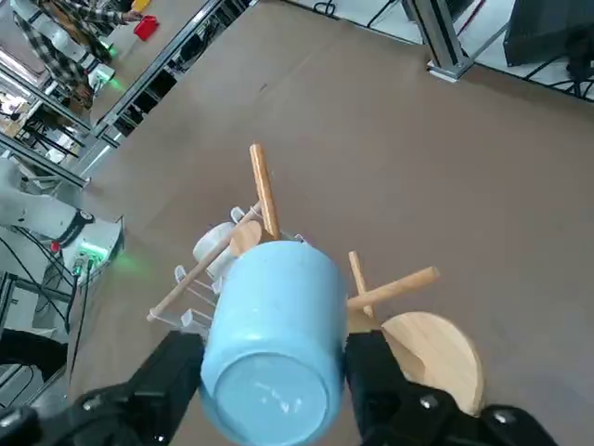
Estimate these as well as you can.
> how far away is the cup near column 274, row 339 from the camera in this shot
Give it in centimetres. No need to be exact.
11 cm
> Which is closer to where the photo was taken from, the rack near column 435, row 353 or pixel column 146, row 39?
the rack near column 435, row 353
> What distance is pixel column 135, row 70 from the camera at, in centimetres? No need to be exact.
234 cm
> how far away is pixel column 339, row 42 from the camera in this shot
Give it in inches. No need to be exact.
38 in
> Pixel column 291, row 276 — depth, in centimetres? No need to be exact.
14 cm
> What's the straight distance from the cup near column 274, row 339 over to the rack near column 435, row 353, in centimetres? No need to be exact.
39 cm
